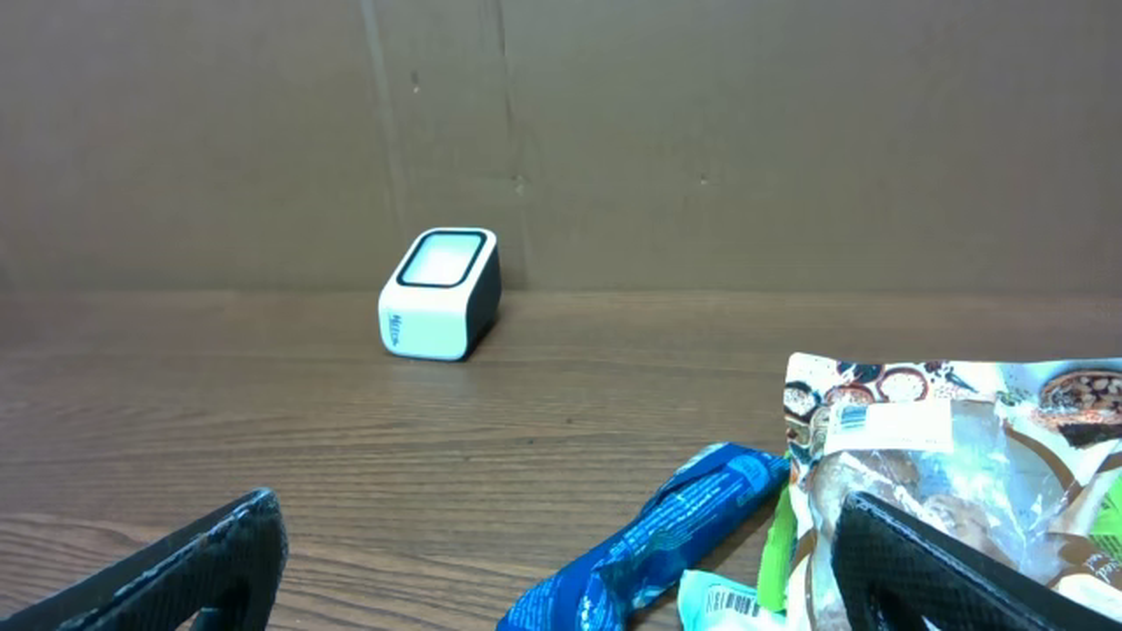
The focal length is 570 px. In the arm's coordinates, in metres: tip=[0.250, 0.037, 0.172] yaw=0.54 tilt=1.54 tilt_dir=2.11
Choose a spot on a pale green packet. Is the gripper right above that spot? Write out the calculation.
Pale green packet: pixel (719, 605)
Where the gripper would land: below the picture
Error right in the picture ≈ 0.062 m
Error up in the picture ≈ 0.104 m
Picture right, in the arm's axes = (cos(yaw), sin(yaw)) = (cos(0.54), sin(0.54)) = (0.858, 0.514)
Picture up, in the arm's axes = (-sin(yaw), cos(yaw)) = (-0.514, 0.858)
Move = error right × picture right + error up × picture up = 0.062 × (0.858, 0.514) + 0.104 × (-0.514, 0.858) = (0.000, 0.121) m
New position = tip + move = (0.250, 0.037) + (0.000, 0.121) = (0.250, 0.158) m
Length of the move = √(0.000² + 0.121²) = 0.121 m
Lined up (within 0.02 m)? 0.121 ≥ 0.02, so no
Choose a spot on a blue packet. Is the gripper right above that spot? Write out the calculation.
Blue packet: pixel (614, 581)
Where the gripper would land: below the picture
Error right in the picture ≈ 0.015 m
Error up in the picture ≈ 0.105 m
Picture right, in the arm's axes = (cos(yaw), sin(yaw)) = (cos(0.54), sin(0.54)) = (0.858, 0.514)
Picture up, in the arm's axes = (-sin(yaw), cos(yaw)) = (-0.514, 0.858)
Move = error right × picture right + error up × picture up = 0.015 × (0.858, 0.514) + 0.105 × (-0.514, 0.858) = (-0.041, 0.098) m
New position = tip + move = (0.250, 0.037) + (-0.041, 0.098) = (0.209, 0.135) m
Length of the move = √((-0.041)² + 0.098²) = 0.106 m
Lined up (within 0.02 m)? 0.106 ≥ 0.02, so no
